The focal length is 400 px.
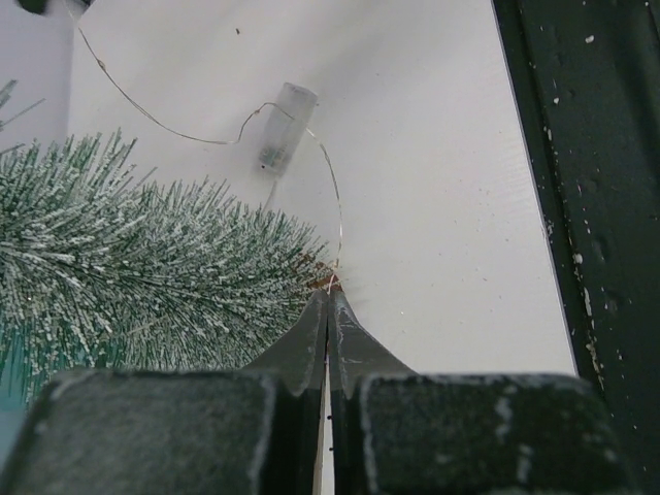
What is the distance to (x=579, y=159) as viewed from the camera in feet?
0.754

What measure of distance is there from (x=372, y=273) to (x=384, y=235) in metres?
0.030

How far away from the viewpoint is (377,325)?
295 millimetres

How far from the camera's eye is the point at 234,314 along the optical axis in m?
0.223

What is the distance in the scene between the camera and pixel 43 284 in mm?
156

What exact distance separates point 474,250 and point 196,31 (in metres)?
0.440

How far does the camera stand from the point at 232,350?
226 millimetres

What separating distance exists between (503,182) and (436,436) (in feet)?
0.830

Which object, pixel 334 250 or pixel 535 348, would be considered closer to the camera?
pixel 535 348

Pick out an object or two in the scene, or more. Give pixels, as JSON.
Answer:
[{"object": "thin light wire", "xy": [339, 203]}]

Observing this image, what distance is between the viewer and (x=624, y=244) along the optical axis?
21.2 cm

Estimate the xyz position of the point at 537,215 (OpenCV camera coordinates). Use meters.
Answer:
(0.123, -0.022, 0.242)

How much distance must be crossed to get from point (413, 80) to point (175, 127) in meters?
0.315

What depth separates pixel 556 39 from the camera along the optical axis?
245mm

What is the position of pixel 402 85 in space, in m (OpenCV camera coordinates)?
(0.053, -0.127, 0.309)

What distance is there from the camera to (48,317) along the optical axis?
0.526 feet

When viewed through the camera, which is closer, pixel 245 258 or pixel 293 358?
pixel 293 358

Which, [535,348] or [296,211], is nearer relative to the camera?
[535,348]
